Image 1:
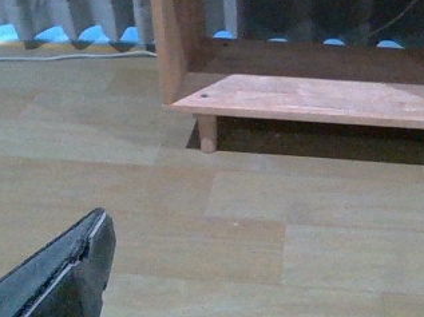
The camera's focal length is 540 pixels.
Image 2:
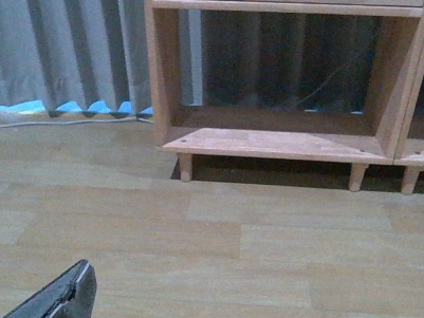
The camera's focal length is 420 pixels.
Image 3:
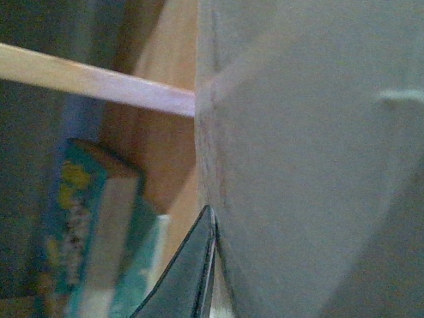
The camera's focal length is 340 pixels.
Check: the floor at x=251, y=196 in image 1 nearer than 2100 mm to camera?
Yes.
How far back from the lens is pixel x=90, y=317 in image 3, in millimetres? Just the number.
351
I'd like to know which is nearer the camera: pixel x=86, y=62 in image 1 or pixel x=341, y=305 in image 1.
pixel x=341, y=305 in image 1
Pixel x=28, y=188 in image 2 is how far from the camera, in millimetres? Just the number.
1082
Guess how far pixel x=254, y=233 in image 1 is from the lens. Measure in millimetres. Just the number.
841
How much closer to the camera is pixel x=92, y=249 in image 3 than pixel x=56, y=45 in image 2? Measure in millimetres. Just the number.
972
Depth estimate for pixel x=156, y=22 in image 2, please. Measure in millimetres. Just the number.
969
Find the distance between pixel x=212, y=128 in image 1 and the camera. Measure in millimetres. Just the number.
980
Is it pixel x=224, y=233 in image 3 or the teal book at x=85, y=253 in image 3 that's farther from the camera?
teal book at x=85, y=253 in image 3
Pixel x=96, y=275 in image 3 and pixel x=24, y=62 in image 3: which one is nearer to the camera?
pixel x=24, y=62 in image 3
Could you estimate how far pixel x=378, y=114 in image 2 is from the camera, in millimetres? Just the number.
1125
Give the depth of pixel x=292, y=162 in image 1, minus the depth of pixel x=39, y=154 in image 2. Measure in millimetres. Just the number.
-273
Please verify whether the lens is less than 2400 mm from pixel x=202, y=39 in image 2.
Yes.
